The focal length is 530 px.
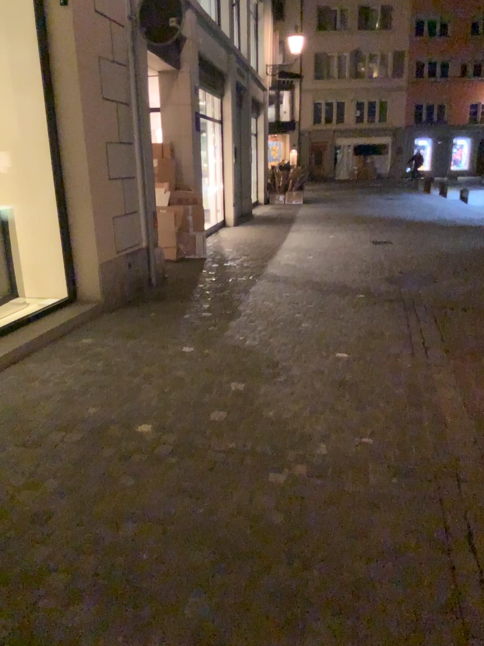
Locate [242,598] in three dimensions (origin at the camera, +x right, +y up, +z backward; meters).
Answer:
(0.00, -0.93, -1.75)

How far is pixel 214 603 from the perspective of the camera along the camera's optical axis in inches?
67.9

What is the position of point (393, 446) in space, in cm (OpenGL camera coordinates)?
(77, -66, -270)

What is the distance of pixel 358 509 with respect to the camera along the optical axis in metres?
2.21

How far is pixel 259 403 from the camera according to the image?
3186mm

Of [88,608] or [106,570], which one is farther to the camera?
[106,570]

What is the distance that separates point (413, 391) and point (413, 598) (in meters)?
1.74

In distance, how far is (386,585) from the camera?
1.81 m

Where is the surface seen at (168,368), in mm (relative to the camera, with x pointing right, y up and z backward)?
(-503, -367, -3711)

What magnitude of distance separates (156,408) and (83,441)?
51 cm

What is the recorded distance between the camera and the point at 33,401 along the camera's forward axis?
318 centimetres

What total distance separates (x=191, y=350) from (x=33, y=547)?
7.18 ft

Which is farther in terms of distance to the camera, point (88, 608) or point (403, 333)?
point (403, 333)

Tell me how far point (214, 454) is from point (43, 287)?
2.96 meters

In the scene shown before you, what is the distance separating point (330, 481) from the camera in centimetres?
240

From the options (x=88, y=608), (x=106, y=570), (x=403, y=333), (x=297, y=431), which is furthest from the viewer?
(x=403, y=333)

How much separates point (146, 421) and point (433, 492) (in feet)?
4.99

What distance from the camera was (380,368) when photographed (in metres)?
3.72

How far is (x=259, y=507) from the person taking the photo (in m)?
2.22

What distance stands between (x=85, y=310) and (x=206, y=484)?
296 cm

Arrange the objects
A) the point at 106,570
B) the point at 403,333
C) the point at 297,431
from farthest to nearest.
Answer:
1. the point at 403,333
2. the point at 297,431
3. the point at 106,570

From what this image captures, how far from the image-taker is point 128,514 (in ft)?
7.11
